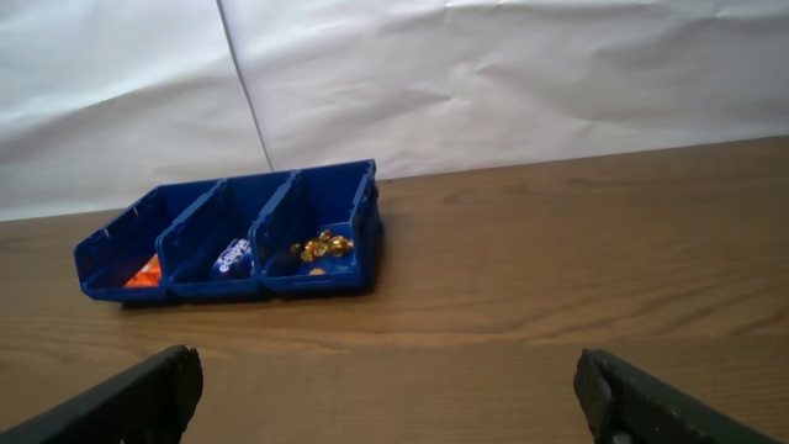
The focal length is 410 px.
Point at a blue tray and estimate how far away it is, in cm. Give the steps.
Location: (273, 209)
Opposite edges: (75, 261), (381, 224)
Apparent span = sqrt((381 - 75)^2 + (261 - 224)^2) = 308 px
Physical span: about 31.7 cm
Depth = focal length * physical span / apparent span = 410 * 31.7 / 308 = 42.2 cm
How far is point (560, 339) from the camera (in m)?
0.31
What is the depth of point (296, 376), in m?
0.32
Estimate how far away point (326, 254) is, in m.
0.46
